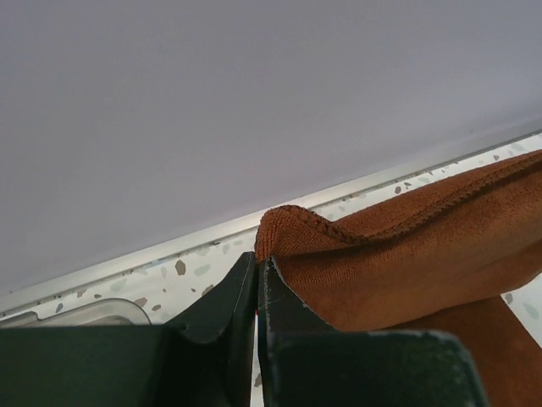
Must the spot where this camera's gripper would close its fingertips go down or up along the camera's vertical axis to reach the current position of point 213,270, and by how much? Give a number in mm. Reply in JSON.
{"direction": "down", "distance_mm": 55}

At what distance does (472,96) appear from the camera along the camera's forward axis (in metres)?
0.445

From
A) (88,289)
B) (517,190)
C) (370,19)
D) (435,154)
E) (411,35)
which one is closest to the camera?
(517,190)

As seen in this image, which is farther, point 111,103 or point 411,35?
point 411,35

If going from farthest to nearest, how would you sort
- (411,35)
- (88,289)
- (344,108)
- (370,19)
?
(88,289), (344,108), (411,35), (370,19)

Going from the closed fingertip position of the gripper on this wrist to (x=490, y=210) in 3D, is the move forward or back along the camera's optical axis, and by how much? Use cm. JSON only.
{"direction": "forward", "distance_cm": 3.6}

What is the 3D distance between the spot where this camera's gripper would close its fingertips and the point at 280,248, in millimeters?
14

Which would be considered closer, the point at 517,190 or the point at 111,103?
the point at 517,190

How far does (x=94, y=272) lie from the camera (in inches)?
16.14

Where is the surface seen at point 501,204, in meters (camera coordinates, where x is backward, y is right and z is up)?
(-0.187, 0.129, 0.001)

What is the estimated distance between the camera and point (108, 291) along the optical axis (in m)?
0.392

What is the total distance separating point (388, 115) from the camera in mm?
410

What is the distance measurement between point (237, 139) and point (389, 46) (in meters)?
0.174

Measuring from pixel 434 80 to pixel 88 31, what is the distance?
13.93 inches

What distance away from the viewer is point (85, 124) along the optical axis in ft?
0.869

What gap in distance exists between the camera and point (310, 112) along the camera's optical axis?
13.82 inches

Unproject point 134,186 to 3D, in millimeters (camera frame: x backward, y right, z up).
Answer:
(-346, -150, 20)

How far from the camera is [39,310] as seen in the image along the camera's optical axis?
0.376 meters

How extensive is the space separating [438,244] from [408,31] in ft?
0.759

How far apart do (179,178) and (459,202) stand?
277 mm

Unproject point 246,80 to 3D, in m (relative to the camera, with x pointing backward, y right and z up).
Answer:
(-0.289, -0.027, 0.110)

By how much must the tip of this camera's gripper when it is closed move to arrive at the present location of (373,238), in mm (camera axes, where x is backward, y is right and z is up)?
(-10, 54, 9)

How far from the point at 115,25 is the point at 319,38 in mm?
159

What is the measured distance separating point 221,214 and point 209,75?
21.4 cm

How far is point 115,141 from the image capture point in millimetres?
290

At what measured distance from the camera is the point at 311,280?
0.155 meters

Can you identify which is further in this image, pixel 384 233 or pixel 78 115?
pixel 78 115
